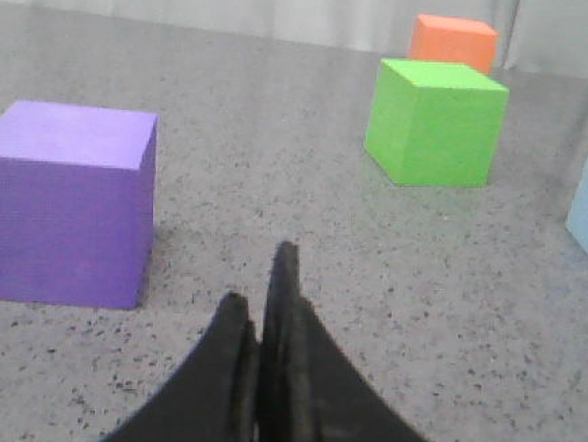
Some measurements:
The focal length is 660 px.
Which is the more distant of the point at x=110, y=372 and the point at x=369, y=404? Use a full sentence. Of the pair the point at x=110, y=372 and the point at x=369, y=404, the one farther out is the point at x=110, y=372.
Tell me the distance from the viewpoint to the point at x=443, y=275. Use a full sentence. In this image, the depth of the point at x=443, y=275 is roughly 31.5 centimeters.
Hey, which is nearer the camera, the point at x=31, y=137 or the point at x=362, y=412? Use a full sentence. Comparing the point at x=31, y=137 with the point at x=362, y=412, the nearer to the camera is the point at x=362, y=412.
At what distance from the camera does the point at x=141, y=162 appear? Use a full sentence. Measured from the camera, the point at x=141, y=162 is 24.1 centimeters away.
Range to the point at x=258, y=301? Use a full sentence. The camera's distance to the point at x=258, y=301 comes out to 27.6 centimeters.
